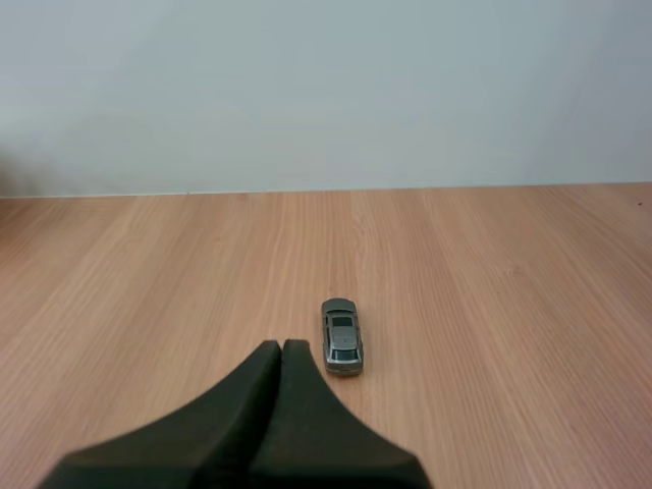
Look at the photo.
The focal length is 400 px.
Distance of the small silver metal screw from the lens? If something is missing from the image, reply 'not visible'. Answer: not visible
Could you estimate how far the surface at (154,240) is from the camera? Answer: About 40.5 cm.
How far is the surface at (233,140) from me, looking through this camera? Answer: Approximately 45.3 cm.
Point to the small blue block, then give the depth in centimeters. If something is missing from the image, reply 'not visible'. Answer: not visible
How far off is the car from whoever took this picture? If something is missing from the image, reply 'not visible'. Answer: It's roughly 26.5 cm from the lens.
